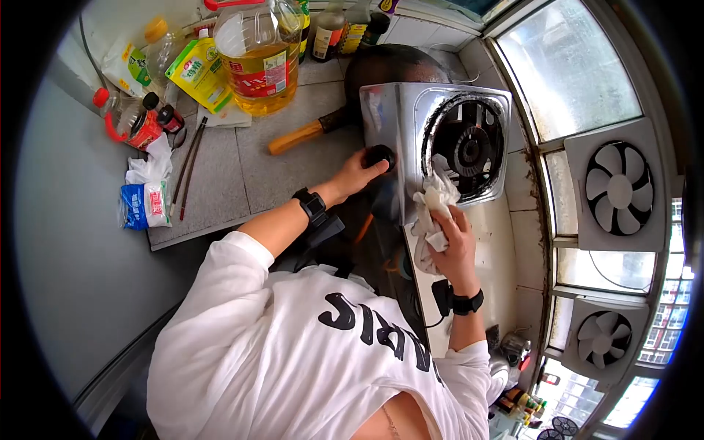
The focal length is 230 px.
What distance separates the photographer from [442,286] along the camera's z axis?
0.377m

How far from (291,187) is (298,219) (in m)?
0.147

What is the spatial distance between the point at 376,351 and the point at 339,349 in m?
0.048

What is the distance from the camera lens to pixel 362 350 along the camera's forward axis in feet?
0.666

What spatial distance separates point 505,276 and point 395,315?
0.715 meters

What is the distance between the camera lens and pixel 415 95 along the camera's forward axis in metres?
0.343

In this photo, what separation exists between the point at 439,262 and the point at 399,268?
0.319 meters

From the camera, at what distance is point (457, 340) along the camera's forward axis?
326 mm

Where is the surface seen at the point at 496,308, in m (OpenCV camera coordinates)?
(0.646, 0.428, 0.834)

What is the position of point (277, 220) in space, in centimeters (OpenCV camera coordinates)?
(-12.8, 0.7, 34.3)

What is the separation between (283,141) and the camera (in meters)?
0.439

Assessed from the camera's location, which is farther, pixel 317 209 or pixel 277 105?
pixel 277 105

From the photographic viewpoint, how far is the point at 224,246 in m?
0.254

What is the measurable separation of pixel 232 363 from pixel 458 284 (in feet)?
1.106

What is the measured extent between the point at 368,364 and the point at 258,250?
0.200 metres

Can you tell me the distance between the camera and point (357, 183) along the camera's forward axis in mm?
389

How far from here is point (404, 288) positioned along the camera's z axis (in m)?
0.732

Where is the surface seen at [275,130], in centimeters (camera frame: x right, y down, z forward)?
(-18.9, -19.8, 46.5)

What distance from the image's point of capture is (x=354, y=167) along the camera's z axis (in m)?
0.399

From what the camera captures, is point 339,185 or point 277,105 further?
point 277,105
